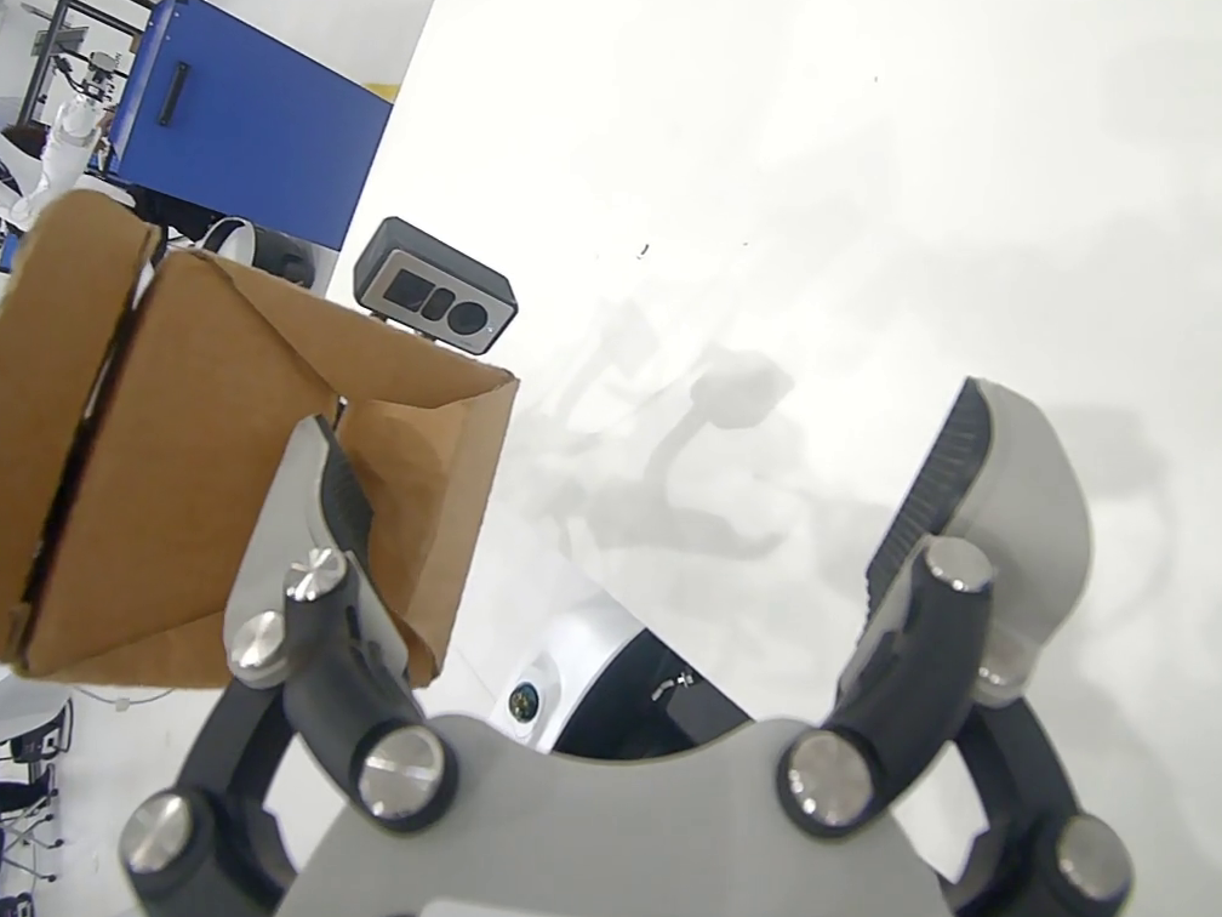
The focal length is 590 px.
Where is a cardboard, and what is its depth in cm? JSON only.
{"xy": [110, 450], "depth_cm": 10.8}
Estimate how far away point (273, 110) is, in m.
1.277
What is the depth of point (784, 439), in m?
0.307
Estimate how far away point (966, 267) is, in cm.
27.0
